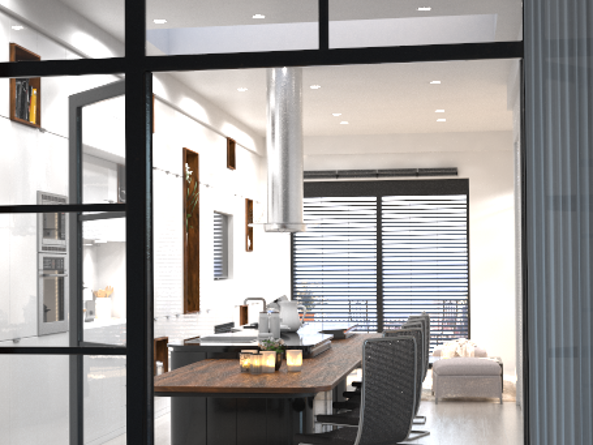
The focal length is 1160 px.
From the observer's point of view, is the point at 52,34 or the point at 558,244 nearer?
the point at 558,244

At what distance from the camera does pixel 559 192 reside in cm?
365

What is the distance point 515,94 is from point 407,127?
4623mm

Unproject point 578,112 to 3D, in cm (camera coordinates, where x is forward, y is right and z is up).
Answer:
(365, 88, 34)

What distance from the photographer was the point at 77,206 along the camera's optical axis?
4.14m

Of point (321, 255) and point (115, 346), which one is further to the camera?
point (321, 255)

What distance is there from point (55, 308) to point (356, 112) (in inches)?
411

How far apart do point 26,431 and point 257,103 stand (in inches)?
378

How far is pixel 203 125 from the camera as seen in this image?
1319 centimetres

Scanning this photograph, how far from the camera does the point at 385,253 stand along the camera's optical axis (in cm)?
1690

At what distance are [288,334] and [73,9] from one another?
5.32 m

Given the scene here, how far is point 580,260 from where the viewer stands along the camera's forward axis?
144 inches

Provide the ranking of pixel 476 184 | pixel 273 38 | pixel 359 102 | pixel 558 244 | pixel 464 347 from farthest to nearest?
pixel 476 184
pixel 464 347
pixel 359 102
pixel 273 38
pixel 558 244

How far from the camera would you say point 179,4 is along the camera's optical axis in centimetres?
413

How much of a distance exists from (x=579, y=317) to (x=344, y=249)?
13.4m

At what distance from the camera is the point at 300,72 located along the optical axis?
35.6ft

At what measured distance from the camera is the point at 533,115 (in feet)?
12.0

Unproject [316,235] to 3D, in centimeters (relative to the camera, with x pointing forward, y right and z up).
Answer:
(1689, 28, -19)

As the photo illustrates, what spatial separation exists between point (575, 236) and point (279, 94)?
23.9ft

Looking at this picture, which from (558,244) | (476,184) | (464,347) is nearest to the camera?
(558,244)

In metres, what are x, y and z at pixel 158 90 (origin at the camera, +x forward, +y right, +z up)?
(11.01, -1.32, 1.25)

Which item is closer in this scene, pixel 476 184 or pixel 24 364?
pixel 24 364

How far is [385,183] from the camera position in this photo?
16.7 metres
